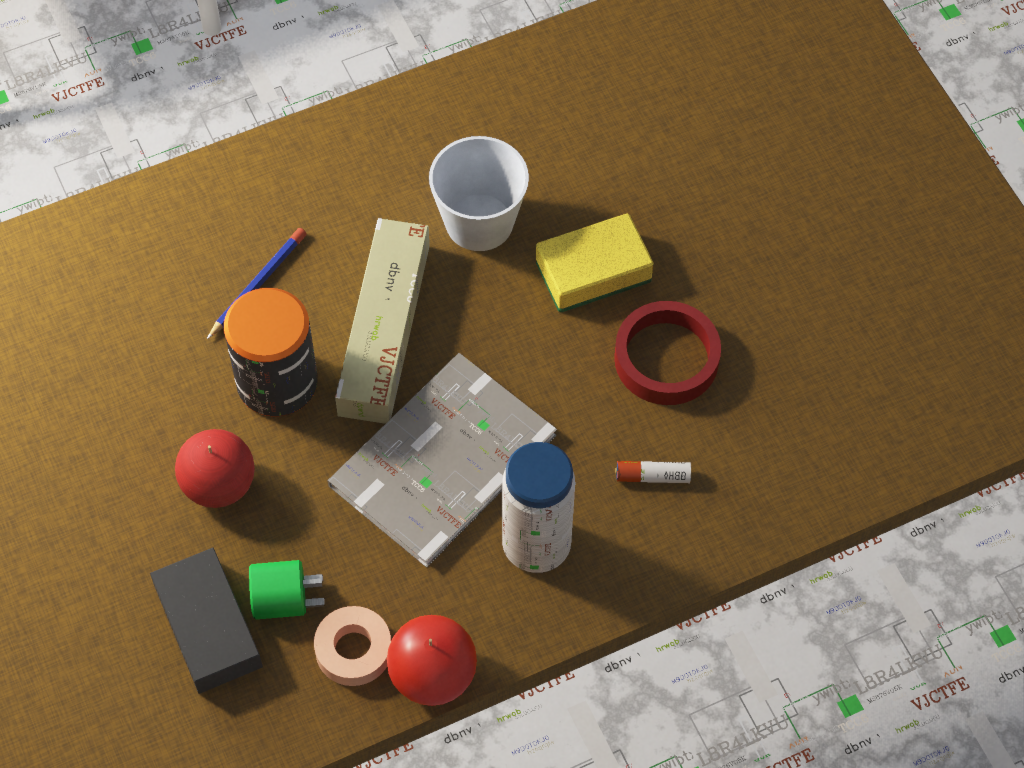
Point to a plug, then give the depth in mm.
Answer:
(281, 589), 1875 mm

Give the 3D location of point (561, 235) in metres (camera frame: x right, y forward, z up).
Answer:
(0.046, 2.051, 0.138)

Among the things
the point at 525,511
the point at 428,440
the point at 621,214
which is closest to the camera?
the point at 525,511

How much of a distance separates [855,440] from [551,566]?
0.997ft

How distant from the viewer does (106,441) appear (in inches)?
78.09

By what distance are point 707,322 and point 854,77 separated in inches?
13.15

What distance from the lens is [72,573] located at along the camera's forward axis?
1.92m

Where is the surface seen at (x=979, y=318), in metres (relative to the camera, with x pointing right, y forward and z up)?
(0.433, 2.049, 0.061)

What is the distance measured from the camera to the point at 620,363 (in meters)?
2.00

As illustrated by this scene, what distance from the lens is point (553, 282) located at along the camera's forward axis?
202.8 centimetres

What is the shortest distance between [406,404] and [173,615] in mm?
286

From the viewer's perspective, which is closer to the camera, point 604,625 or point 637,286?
point 604,625

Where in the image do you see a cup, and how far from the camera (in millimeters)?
(478, 190), 2102 millimeters

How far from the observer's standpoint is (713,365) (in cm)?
199.6

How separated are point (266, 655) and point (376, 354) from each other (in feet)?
0.95

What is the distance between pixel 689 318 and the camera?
2.02 metres

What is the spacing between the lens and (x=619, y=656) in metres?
2.81

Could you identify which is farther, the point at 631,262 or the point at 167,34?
the point at 167,34

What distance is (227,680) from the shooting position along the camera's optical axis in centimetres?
187.2
